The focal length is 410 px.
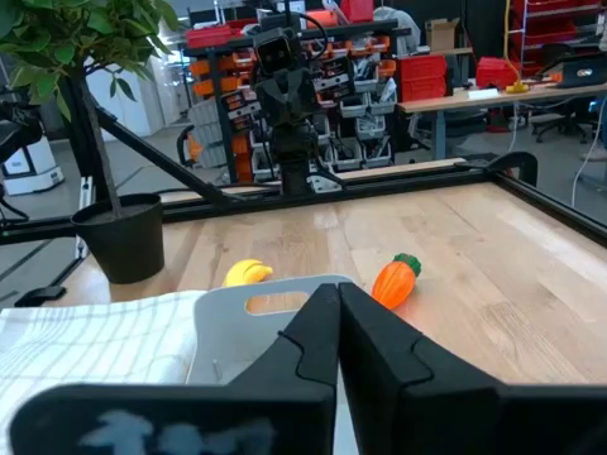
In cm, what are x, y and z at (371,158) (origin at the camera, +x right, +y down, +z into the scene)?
(36.2, -37.1, 221.2)

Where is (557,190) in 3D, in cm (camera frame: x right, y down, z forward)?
(160.2, -23.6, 260.2)

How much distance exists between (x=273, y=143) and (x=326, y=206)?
14.5cm

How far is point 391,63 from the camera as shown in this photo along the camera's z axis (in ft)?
6.657

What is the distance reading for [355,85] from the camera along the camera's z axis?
6.548 feet

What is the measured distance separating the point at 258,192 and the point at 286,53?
277 millimetres

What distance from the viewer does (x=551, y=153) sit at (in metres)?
3.300

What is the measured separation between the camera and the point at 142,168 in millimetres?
3538

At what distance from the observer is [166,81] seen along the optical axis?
4.561m

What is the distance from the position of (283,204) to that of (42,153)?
148.27 inches

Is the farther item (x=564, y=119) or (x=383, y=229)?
(x=564, y=119)

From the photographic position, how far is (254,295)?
0.356 m

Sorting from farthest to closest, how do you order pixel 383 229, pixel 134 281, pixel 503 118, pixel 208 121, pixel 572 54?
pixel 503 118, pixel 208 121, pixel 572 54, pixel 383 229, pixel 134 281

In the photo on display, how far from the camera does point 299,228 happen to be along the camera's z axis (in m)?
0.641

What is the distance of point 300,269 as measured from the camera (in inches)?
20.45

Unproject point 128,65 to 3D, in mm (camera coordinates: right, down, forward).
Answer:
(-199, -185, 458)

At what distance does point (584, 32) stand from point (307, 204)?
12.540ft

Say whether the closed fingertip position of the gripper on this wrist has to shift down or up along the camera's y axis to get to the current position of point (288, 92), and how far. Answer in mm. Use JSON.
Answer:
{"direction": "up", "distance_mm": 198}

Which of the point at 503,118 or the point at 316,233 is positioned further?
the point at 503,118

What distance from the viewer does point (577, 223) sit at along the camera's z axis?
53.1cm

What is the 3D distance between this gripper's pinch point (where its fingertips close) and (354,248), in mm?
452

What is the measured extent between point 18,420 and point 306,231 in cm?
59.0

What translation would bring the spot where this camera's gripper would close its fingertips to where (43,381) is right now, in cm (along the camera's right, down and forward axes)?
(-23.9, 11.7, 24.4)

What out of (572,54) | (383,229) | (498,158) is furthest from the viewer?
(572,54)

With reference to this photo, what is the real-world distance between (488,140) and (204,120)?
7.417ft

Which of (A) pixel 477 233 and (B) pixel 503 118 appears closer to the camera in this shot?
(A) pixel 477 233

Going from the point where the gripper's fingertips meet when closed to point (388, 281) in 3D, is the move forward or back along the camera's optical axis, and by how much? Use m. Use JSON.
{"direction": "forward", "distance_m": 0.320}
